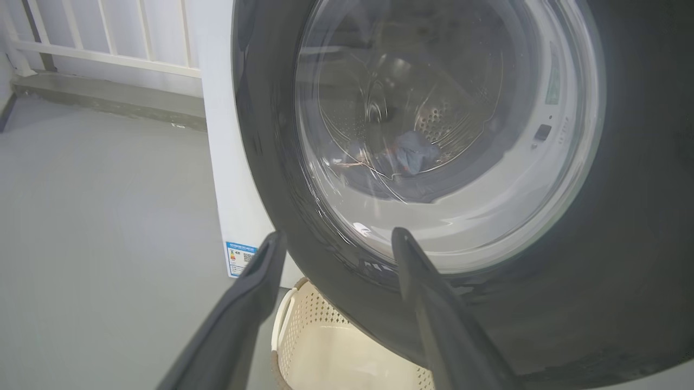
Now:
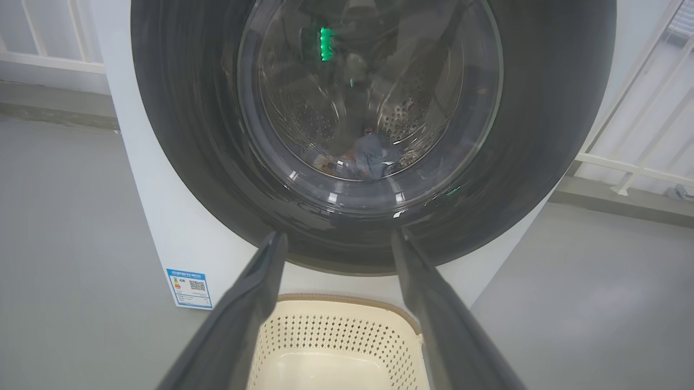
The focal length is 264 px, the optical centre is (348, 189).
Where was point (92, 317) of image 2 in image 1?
[158, 281]
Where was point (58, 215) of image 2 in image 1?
[127, 194]
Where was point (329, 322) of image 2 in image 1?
hidden
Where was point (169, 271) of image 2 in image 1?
[228, 243]
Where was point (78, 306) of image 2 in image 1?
[145, 271]
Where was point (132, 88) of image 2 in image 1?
[219, 86]
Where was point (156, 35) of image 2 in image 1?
[250, 46]
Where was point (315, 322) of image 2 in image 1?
hidden
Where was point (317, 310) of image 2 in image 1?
hidden
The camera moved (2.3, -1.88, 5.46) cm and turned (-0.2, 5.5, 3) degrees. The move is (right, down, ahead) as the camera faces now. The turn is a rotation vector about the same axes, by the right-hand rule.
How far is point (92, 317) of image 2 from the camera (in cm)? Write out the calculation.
Same point in image 1: (158, 281)
Lens distortion: too large to triangulate
Estimated depth ≈ 46.0 cm
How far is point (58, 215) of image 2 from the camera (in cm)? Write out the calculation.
Same point in image 1: (127, 194)
Lens distortion: too large to triangulate
Estimated depth ≈ 62.5 cm
